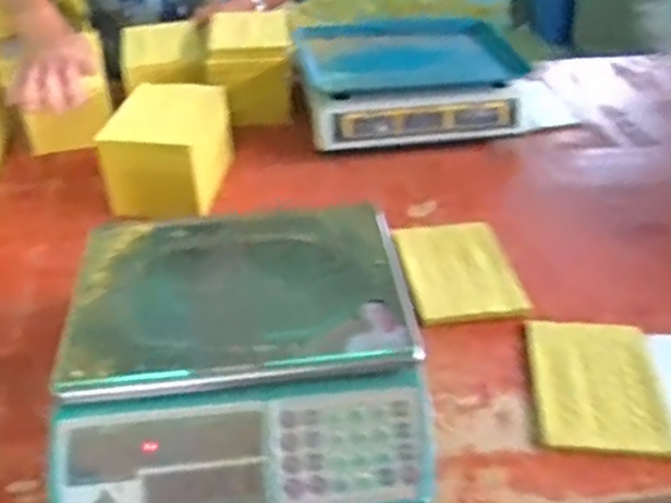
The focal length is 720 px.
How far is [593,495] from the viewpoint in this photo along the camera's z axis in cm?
59.8

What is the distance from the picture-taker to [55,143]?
0.987 metres

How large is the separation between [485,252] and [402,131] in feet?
0.821

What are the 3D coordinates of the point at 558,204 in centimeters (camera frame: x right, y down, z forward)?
(29.1, -6.2, 93.4)

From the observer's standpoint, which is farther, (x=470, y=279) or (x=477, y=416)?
(x=470, y=279)

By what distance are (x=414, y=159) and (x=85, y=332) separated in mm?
556

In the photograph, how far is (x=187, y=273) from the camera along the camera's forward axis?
0.666 m

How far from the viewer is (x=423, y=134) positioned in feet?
3.329

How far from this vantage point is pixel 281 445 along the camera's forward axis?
0.569m

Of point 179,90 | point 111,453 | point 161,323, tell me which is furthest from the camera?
point 179,90

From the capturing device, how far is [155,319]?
0.628 m

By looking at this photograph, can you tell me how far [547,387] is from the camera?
0.686 meters

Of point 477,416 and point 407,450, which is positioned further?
point 477,416

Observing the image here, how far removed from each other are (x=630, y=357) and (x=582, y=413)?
0.287ft

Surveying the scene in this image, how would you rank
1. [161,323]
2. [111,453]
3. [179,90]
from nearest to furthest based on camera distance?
[111,453]
[161,323]
[179,90]

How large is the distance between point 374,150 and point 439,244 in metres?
0.238

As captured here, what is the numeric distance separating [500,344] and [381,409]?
0.211 metres

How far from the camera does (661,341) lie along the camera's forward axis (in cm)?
77.8

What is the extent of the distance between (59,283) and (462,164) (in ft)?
1.794

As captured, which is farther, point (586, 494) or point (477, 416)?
point (477, 416)

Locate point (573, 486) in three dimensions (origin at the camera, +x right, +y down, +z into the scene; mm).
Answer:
(201, 197, 608)

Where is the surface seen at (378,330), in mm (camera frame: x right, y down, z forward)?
(37, 67, 609)

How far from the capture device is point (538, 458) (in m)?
0.630
